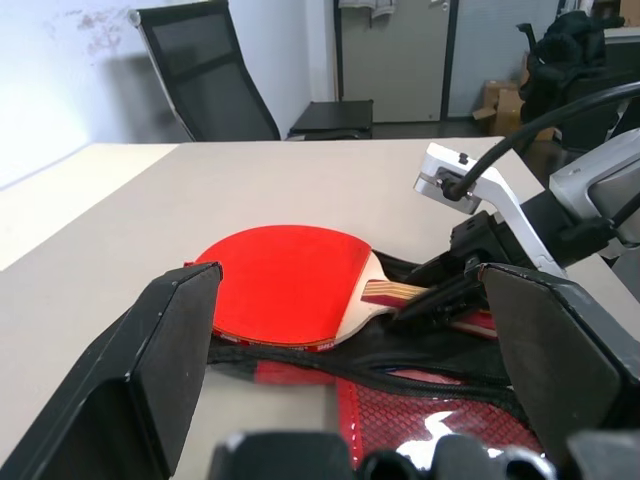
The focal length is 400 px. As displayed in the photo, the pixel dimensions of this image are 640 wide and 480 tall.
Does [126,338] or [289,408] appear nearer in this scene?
[126,338]

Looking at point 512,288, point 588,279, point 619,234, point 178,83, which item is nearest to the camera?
point 512,288

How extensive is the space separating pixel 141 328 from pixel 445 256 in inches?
9.40

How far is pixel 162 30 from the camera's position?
926 millimetres

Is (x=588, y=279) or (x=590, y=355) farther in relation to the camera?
(x=588, y=279)

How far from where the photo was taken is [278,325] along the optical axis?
0.286 meters

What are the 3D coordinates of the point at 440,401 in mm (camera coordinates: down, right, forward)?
(97, 71, 238)

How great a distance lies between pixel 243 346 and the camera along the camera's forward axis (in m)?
0.281

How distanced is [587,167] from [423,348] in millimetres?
150

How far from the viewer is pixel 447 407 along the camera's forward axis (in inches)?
9.26

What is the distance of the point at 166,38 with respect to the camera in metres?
0.939

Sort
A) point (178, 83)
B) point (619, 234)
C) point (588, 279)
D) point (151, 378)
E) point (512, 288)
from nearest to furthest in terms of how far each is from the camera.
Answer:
1. point (151, 378)
2. point (512, 288)
3. point (619, 234)
4. point (588, 279)
5. point (178, 83)

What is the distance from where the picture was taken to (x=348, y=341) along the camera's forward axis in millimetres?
282

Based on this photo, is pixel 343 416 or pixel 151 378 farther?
pixel 343 416

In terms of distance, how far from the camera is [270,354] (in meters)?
0.271

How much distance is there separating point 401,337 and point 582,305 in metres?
0.218

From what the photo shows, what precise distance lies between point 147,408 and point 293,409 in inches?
8.31

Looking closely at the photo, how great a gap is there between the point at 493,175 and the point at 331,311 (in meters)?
0.145

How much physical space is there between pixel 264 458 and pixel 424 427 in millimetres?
207

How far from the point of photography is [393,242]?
1.356 feet

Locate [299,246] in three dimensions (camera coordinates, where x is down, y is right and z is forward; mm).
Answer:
(5, -21, 370)

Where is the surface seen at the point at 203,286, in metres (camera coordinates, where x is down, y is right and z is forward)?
(0.011, -0.027, 0.091)

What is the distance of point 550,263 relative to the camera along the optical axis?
220mm
